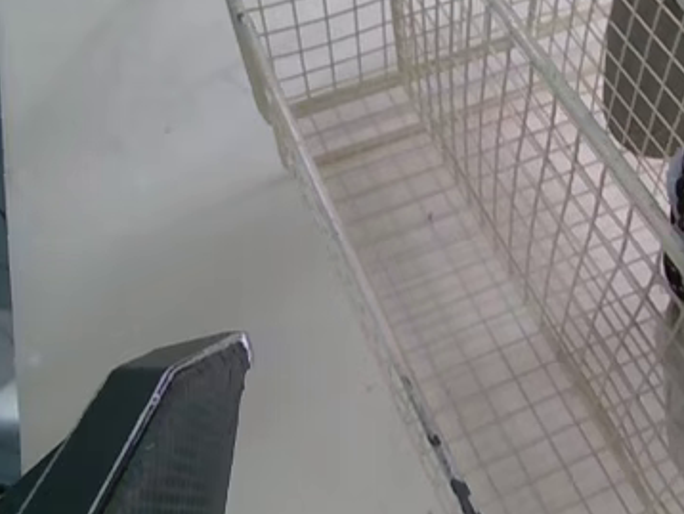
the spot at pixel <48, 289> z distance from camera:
0.352 m
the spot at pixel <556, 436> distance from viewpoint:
0.285 m
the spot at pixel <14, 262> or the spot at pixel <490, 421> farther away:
the spot at pixel <14, 262>
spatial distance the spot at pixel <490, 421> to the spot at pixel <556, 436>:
0.028 m
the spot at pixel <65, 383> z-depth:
0.327 m
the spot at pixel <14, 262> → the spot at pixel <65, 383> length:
0.070 m
